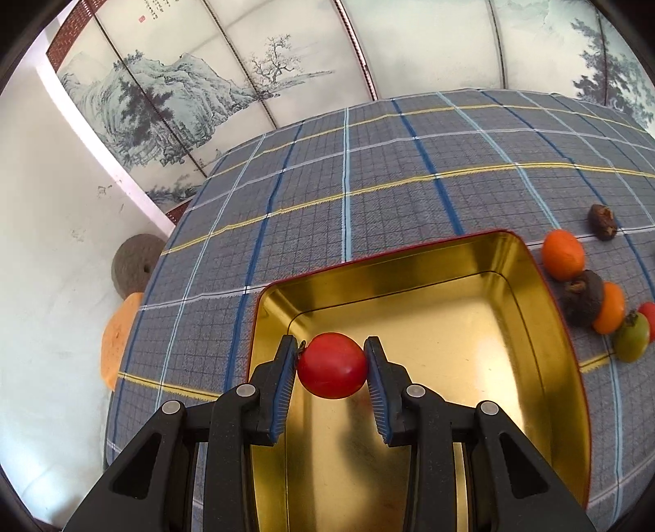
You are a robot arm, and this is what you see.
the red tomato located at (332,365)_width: 0.03 m
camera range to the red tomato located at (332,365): 0.10 m
